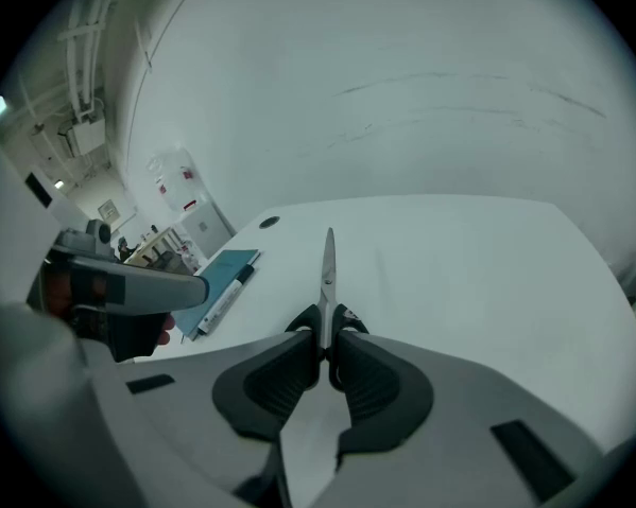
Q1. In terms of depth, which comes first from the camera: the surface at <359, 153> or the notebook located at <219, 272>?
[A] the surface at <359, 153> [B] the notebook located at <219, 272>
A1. [B]

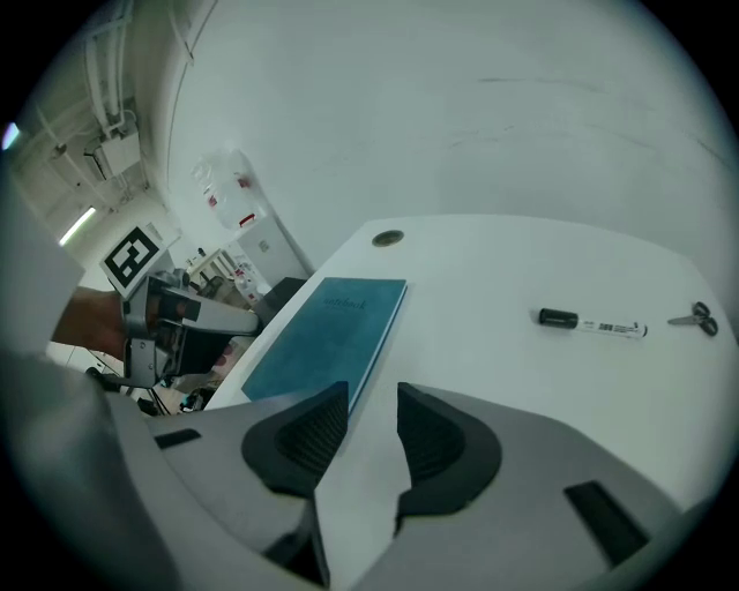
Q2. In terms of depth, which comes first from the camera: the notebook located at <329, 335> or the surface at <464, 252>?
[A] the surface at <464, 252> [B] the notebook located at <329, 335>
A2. [B]

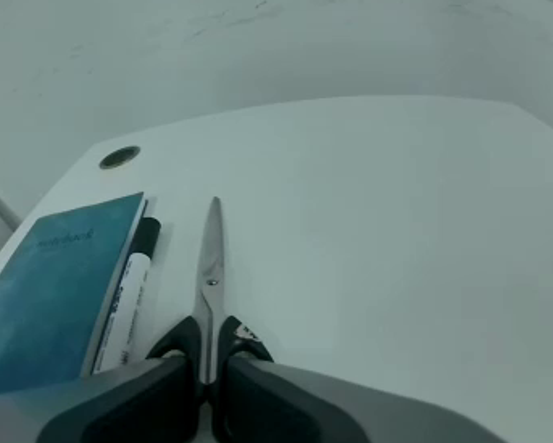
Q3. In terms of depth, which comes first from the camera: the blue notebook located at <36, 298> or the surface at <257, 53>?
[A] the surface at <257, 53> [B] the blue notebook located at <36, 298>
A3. [B]

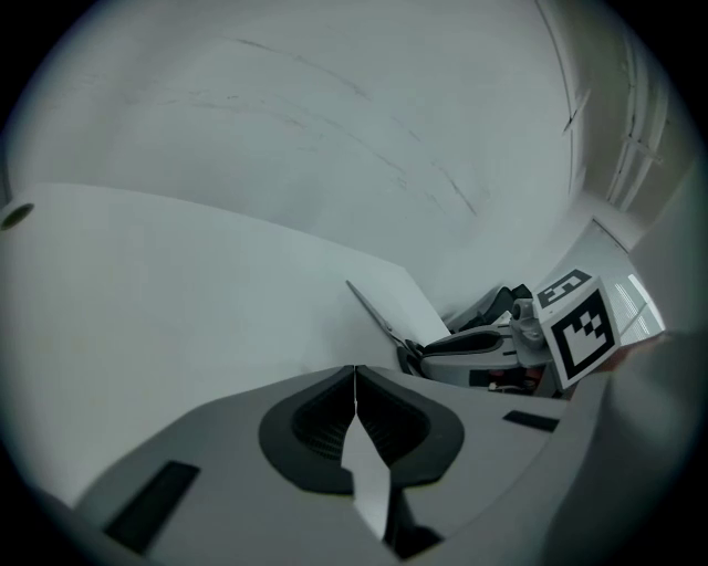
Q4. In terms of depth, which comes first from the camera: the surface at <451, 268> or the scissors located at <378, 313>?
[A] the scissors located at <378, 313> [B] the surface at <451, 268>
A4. [A]

